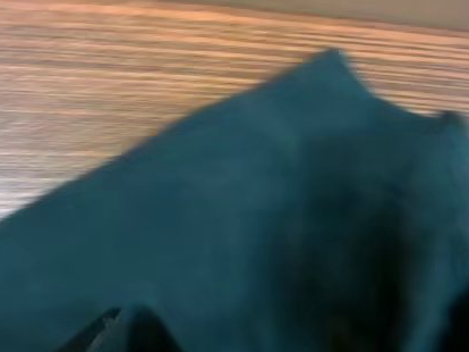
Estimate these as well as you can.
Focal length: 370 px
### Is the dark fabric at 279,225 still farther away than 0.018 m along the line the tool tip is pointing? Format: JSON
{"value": true}

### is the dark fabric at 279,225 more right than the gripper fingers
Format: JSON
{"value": true}

